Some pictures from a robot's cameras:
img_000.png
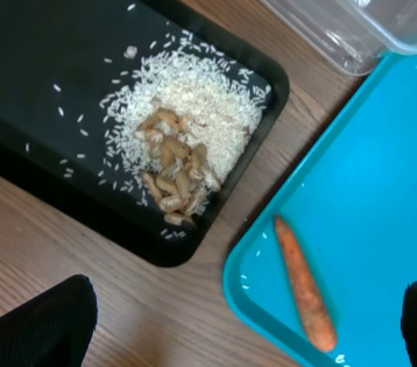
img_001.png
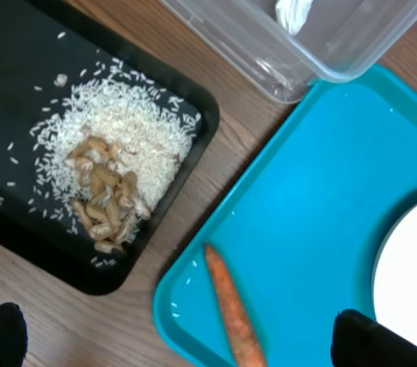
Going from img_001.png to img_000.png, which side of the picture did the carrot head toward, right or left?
right

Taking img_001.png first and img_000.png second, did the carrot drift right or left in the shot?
right

